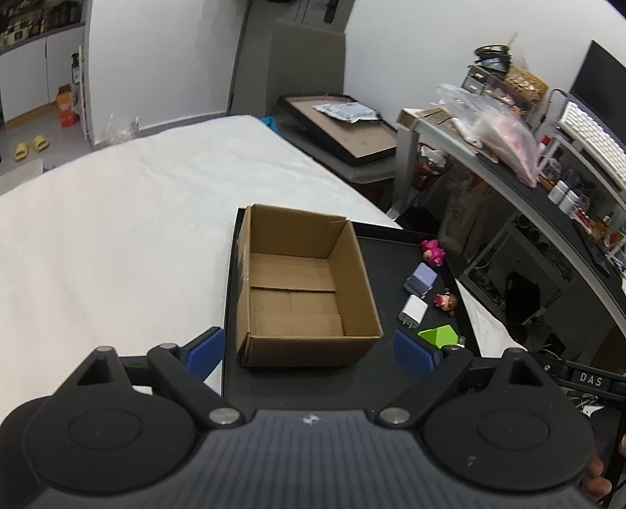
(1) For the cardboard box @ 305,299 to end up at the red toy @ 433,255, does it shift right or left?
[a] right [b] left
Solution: [a] right
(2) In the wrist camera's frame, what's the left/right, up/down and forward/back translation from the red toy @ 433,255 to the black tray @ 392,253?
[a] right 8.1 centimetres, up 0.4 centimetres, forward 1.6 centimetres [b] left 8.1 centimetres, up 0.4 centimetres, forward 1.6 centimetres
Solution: [b] left 8.1 centimetres, up 0.4 centimetres, forward 1.6 centimetres
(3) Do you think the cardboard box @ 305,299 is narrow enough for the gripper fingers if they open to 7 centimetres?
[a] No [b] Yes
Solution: [a] No
